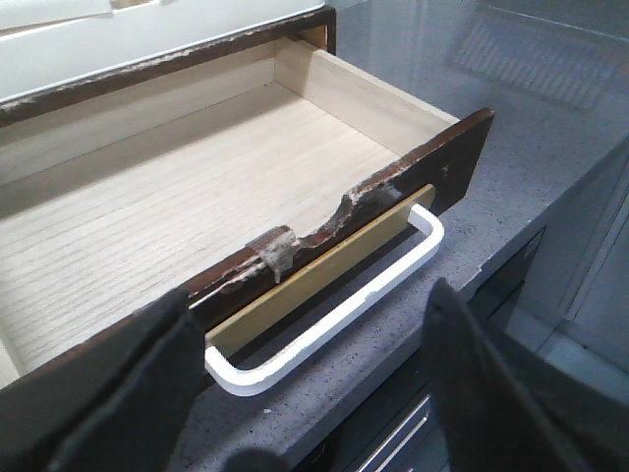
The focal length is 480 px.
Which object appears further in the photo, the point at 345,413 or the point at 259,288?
the point at 345,413

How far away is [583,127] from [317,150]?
16.75 inches

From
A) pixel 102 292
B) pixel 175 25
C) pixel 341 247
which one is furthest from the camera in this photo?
pixel 175 25

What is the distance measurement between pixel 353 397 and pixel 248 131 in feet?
0.77

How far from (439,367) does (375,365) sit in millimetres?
293

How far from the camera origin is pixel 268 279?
0.23 metres

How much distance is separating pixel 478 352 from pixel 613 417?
23mm

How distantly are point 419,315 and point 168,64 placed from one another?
282 mm

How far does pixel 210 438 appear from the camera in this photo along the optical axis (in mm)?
341

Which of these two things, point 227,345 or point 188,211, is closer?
point 227,345

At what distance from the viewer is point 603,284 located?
1.17 metres

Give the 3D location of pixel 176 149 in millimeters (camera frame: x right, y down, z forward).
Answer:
(-114, -53, 396)

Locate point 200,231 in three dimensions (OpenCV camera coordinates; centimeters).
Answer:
(-7.9, 1.2, 33.1)

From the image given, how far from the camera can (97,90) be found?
1.020 ft

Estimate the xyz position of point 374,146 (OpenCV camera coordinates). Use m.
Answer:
(0.051, -0.058, 0.408)

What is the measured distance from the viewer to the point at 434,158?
295mm

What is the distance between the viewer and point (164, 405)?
0.09m

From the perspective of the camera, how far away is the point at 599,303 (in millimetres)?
1215

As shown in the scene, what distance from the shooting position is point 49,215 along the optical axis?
33.5 cm

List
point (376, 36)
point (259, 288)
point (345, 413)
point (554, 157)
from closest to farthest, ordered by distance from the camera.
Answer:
point (259, 288) < point (345, 413) < point (554, 157) < point (376, 36)

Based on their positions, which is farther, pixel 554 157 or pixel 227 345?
pixel 554 157

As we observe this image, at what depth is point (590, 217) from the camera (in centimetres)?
103.8

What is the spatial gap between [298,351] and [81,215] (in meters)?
0.20
